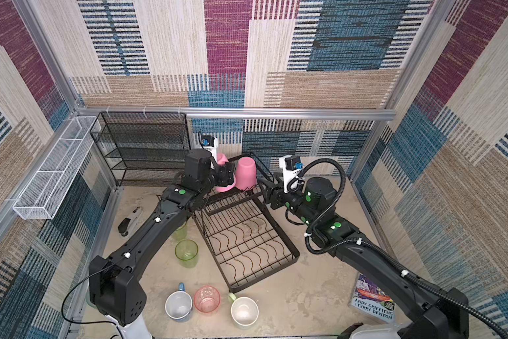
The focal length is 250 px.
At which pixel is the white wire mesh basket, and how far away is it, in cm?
(48, 183), 75.1 cm
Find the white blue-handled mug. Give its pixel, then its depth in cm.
(178, 304), 82.9 cm
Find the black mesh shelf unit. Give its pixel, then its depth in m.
(116, 133), 1.049 m
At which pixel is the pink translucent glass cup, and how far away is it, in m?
(207, 298), 0.862 m
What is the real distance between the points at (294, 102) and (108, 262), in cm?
87.0
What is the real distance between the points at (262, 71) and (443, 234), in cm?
77.9
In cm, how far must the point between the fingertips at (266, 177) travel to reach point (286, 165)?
12.0
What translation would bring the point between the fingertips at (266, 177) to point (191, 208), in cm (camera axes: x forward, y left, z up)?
-15.5, 20.3, -9.0
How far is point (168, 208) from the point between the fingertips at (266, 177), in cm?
32.4
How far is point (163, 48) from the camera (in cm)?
80.6
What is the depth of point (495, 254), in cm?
61.4
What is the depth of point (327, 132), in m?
1.087
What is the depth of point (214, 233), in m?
1.014
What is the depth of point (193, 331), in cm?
80.5
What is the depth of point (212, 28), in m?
0.762
